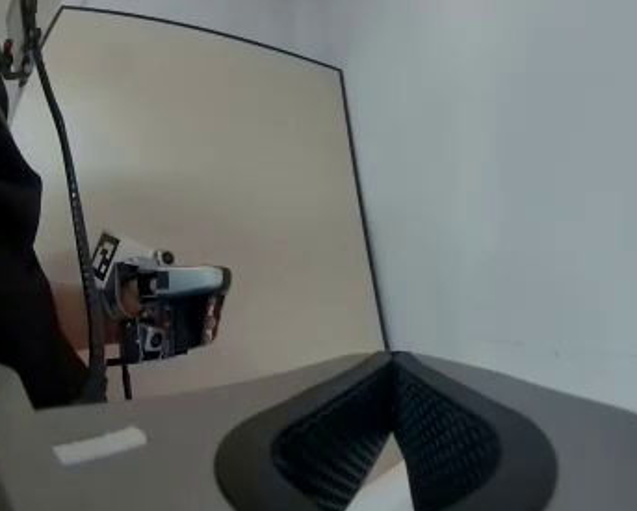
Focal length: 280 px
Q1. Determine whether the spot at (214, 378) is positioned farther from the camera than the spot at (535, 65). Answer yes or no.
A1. Yes.

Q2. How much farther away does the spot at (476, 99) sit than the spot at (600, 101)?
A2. About 21.2 cm.

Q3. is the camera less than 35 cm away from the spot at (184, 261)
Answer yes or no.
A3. No.

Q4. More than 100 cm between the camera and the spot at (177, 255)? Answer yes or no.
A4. No.

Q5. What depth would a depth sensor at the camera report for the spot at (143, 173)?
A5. About 57.6 cm.

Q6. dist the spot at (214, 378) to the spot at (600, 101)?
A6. About 90.1 cm.

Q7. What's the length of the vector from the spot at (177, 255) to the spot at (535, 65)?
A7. About 82.0 cm.

